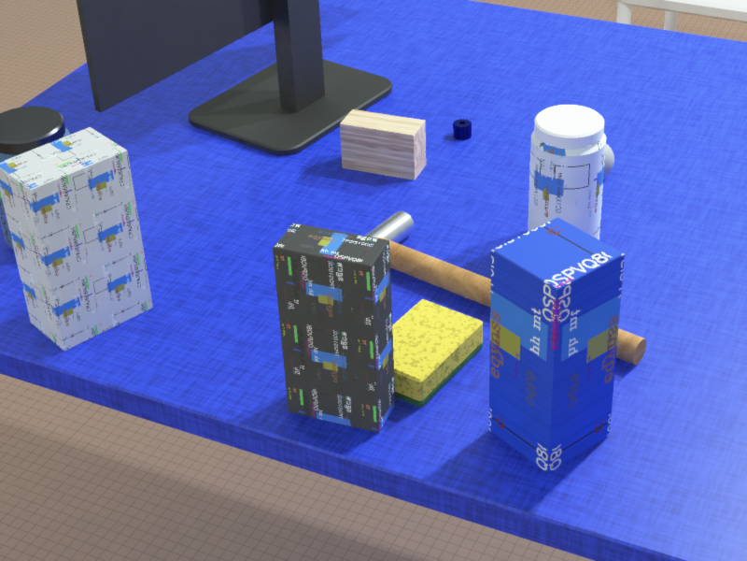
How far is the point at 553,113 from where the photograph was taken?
127.8cm

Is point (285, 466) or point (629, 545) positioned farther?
point (285, 466)

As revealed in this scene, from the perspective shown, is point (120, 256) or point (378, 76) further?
point (378, 76)

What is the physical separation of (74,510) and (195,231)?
893 mm

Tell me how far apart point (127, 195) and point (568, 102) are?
62.5cm

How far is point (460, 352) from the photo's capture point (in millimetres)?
1167

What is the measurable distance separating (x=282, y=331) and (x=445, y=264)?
0.794 ft

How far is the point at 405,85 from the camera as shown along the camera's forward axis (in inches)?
65.09

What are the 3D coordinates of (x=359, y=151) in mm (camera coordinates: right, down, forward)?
(-16, -143, 1466)

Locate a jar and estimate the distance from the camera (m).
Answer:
(567, 167), 1.256 m

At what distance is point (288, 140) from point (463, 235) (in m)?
0.276

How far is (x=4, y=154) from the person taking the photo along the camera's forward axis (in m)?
1.296

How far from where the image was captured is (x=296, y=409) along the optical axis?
1.134 m

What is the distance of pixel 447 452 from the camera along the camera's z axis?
1090 millimetres

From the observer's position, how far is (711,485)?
104.6 cm

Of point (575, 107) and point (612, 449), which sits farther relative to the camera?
point (575, 107)

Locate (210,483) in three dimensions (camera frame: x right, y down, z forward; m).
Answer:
(-0.267, 0.333, 2.158)

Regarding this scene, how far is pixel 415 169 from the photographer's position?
1452mm
